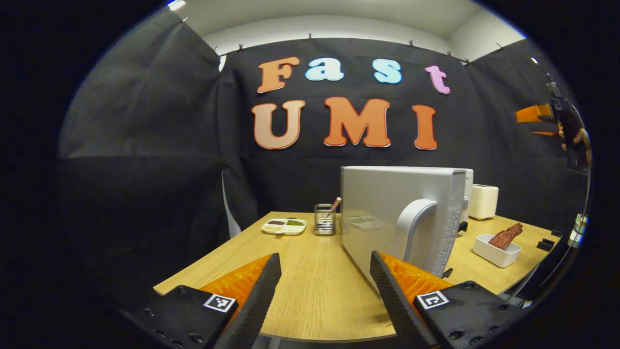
(1) Is the divided sauce dish at (284, 226) nearer the camera than the point at (308, 187), or is it the reverse? Reply in plain English.
Solution: The divided sauce dish at (284, 226) is the nearer one.
(2) Determine the distance from the metal utensil holder at (325, 221) to the point at (369, 236). Reply in plain English.
Solution: Around 338 millimeters.
(3) Estimate depth: the metal utensil holder at (325, 221). Reply in plain English.
Solution: 633 millimeters from the camera.
(4) Which is closer to the camera if you compare the point at (371, 191) and the point at (275, 190)? Reply in plain English.
Solution: The point at (371, 191) is closest.
